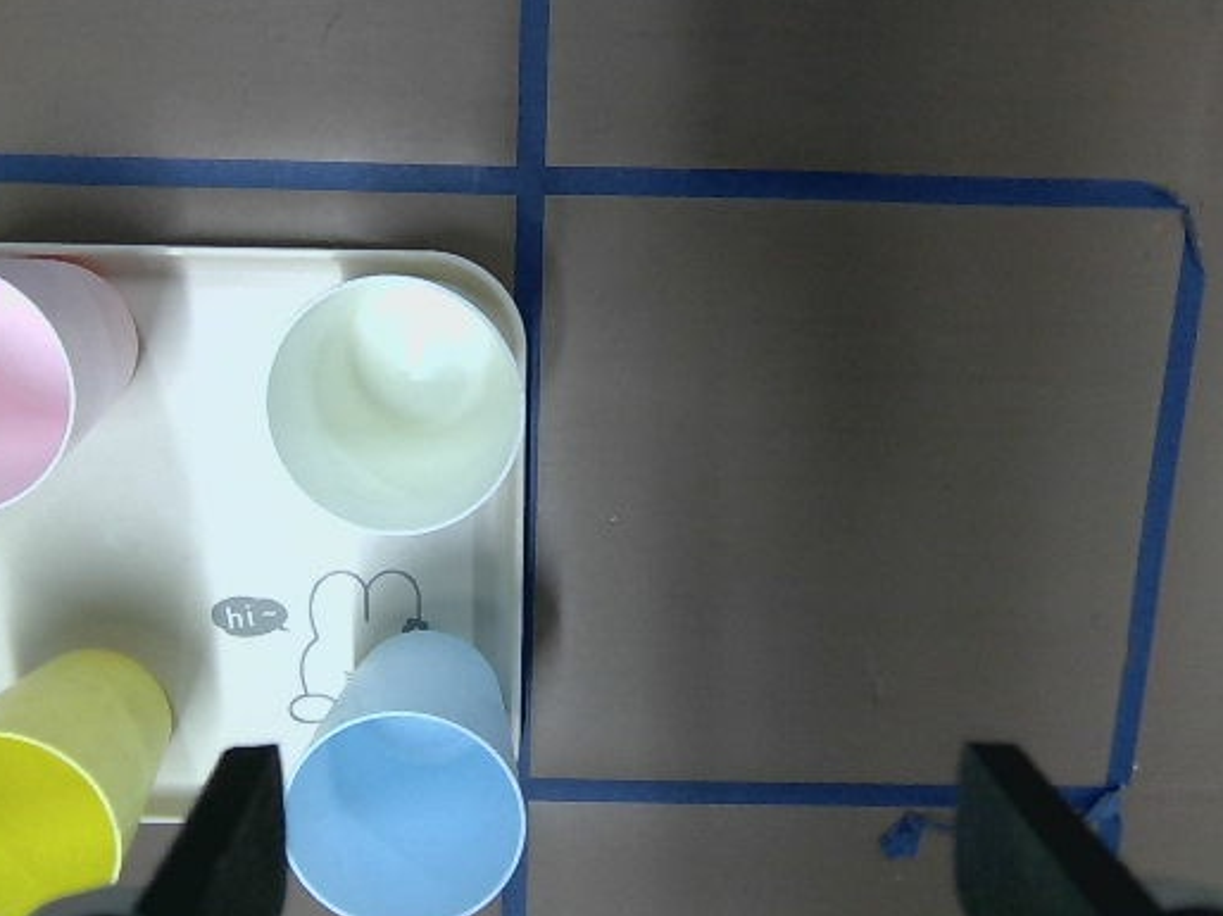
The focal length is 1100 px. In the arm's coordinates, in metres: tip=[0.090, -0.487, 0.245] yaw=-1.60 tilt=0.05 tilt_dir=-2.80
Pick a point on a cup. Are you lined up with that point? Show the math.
Cup: at (10, 817)
Where the gripper would land: (570, 420)
Gap right in the image ≈ -0.202 m
Gap up in the image ≈ -0.133 m
Image right, in the arm's axes = (cos(yaw), sin(yaw)) = (cos(-1.60), sin(-1.60)) = (-0.029, -1.000)
Image up, in the arm's axes = (-sin(yaw), cos(yaw)) = (1.000, -0.029)
Move = gap right · image right + gap up · image up = -0.202 · (-0.029, -1.000) + (-0.133) · (1.000, -0.029) = (-0.127, 0.206) m
Goal = tip + move = (0.090, -0.487) + (-0.127, 0.206) = (-0.037, -0.281) m
Length of the move = √((-0.127)² + 0.206²) = 0.242 m
Lined up (within 0.02 m)? 0.242 ≥ 0.02, so no
